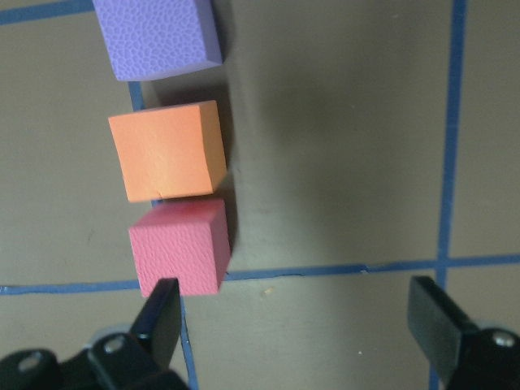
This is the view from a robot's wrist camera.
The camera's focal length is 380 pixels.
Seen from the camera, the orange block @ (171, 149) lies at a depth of 9.9 inches.
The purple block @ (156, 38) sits 8.8 inches from the camera.
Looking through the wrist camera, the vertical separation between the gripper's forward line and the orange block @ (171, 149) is 1.9 inches up.
